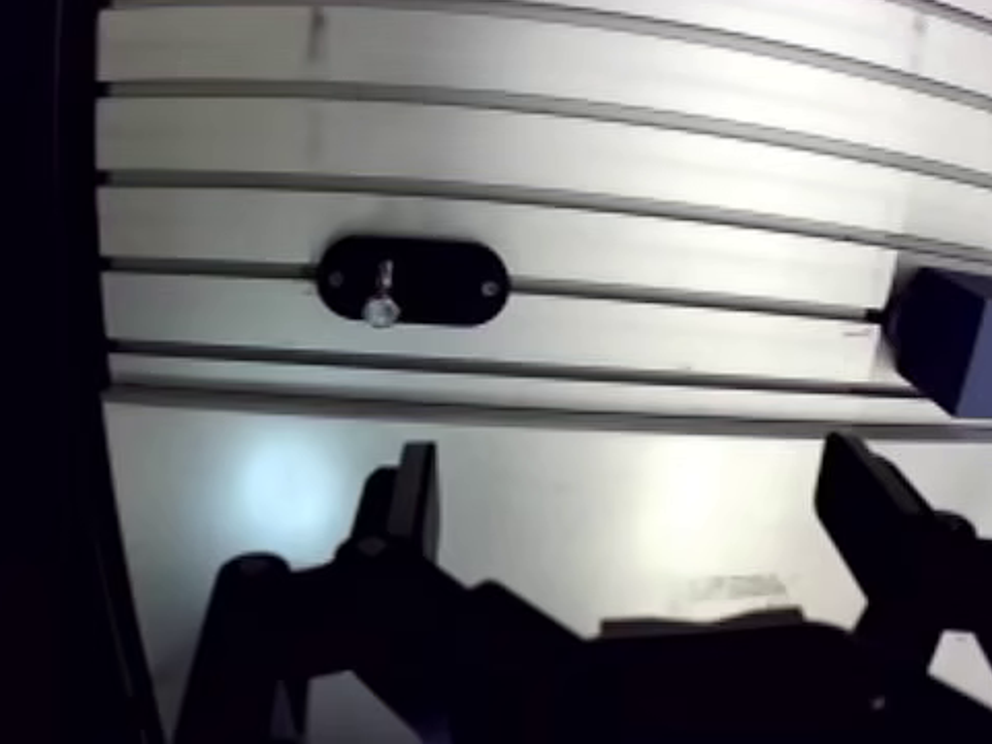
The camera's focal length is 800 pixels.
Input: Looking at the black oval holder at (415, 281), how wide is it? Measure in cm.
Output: 4.7 centimeters
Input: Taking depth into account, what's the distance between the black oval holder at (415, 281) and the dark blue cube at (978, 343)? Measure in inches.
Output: 12.7 inches
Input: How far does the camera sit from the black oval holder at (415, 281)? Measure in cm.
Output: 41.9 centimeters
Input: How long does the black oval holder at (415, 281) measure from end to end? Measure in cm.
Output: 10.5 centimeters
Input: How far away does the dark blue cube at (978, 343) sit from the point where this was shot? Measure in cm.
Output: 39.3 centimeters
